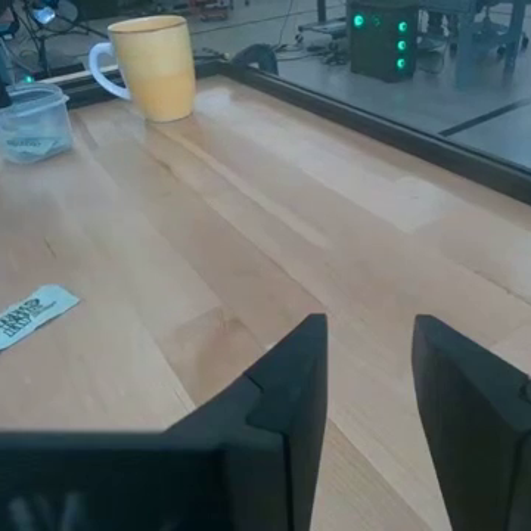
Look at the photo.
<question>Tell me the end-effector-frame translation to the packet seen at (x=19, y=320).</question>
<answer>20.5 centimeters to the left; 8.4 centimeters down; 17.3 centimeters forward</answer>
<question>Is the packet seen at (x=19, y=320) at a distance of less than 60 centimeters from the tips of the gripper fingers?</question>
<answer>yes</answer>
